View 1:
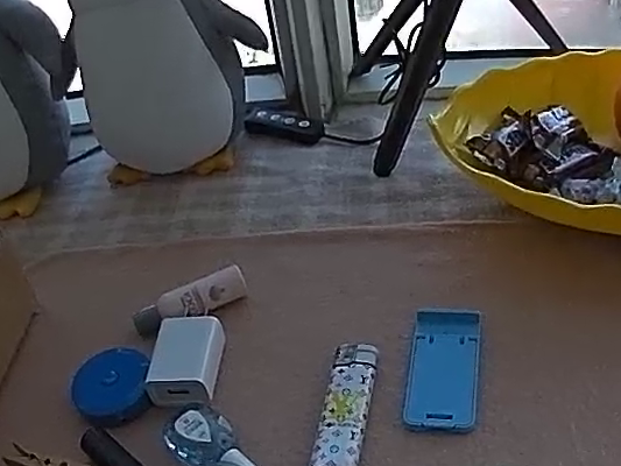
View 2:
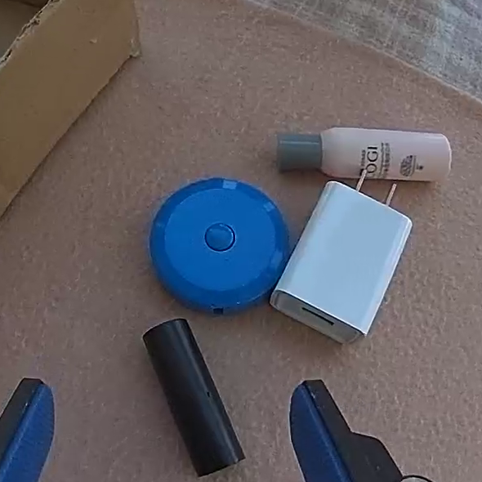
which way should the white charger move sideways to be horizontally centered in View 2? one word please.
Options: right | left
left

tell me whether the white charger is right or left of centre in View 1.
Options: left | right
left

